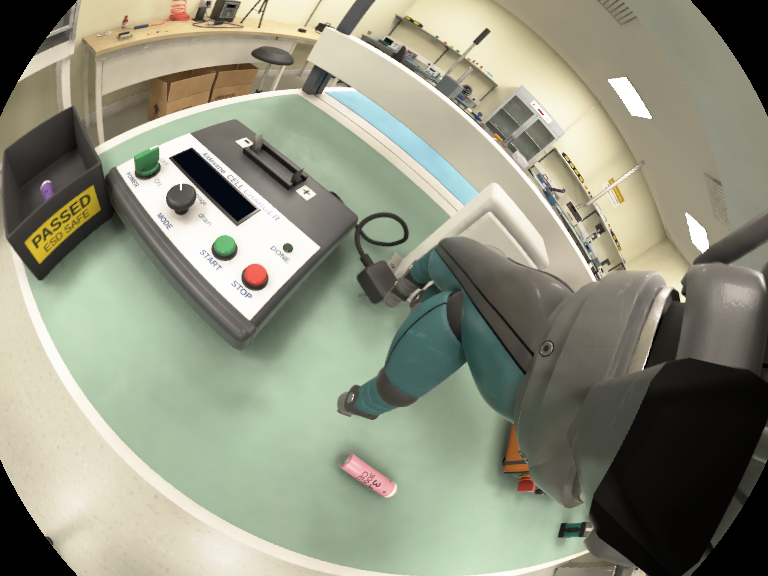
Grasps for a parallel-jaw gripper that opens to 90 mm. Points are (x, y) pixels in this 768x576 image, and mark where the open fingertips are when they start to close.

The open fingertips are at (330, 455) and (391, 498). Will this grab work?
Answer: Yes

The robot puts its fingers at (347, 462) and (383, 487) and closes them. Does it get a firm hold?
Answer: No

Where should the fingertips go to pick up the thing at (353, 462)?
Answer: [[354, 491], [376, 460]]

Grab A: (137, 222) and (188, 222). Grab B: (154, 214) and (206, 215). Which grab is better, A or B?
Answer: B

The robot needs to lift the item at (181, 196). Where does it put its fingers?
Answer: [[155, 211], [206, 204]]

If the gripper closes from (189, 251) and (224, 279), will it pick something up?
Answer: No

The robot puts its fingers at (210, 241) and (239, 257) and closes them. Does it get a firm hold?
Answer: Yes

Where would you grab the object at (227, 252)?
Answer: [[201, 247], [247, 251]]

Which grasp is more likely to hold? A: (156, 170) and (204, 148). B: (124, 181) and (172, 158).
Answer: B

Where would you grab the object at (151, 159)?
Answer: [[121, 181], [171, 154]]

